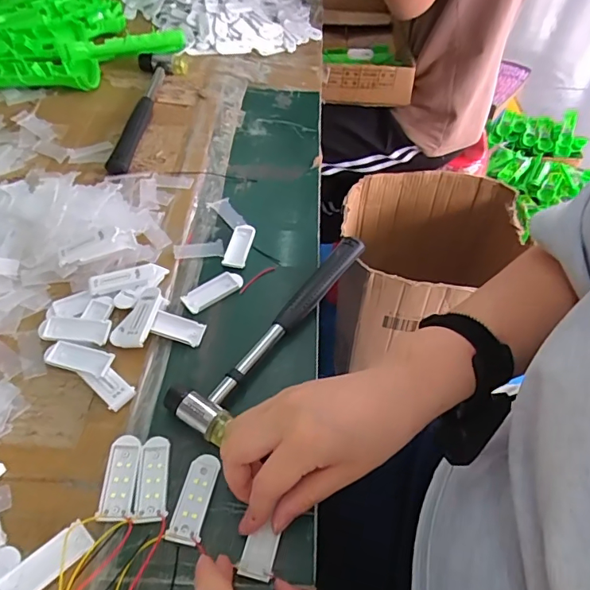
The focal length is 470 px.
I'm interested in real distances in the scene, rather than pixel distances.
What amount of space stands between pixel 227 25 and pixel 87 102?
10.05 inches

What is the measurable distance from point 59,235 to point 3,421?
0.173m

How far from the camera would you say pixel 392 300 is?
32.19 inches

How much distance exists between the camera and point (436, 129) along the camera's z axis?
2.836 feet

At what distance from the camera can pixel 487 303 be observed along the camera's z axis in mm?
375

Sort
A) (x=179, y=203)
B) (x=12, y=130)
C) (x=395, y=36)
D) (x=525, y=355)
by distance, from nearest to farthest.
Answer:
(x=525, y=355)
(x=179, y=203)
(x=12, y=130)
(x=395, y=36)

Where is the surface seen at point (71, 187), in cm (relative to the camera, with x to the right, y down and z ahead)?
(-22.1, -10.6, 47.0)

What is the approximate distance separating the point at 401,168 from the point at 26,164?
67.9 centimetres

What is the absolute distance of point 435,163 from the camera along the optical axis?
94.7 centimetres

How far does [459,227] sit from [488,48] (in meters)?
0.376

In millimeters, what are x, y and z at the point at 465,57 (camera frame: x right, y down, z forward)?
(294, -408, 815)

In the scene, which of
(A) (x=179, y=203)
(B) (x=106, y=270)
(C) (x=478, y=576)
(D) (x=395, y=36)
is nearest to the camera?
(C) (x=478, y=576)

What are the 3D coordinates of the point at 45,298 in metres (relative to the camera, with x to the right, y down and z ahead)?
(-0.213, 0.003, 0.406)

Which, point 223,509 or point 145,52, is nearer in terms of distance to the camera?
point 223,509

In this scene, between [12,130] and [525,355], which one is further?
[12,130]

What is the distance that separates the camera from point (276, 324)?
15.41 inches

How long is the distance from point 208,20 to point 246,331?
1.795ft

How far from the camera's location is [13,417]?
34.9cm

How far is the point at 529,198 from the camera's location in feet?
4.918

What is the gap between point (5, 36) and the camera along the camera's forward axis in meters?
0.635

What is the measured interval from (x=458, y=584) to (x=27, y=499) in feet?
0.968

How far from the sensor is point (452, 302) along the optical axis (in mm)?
774
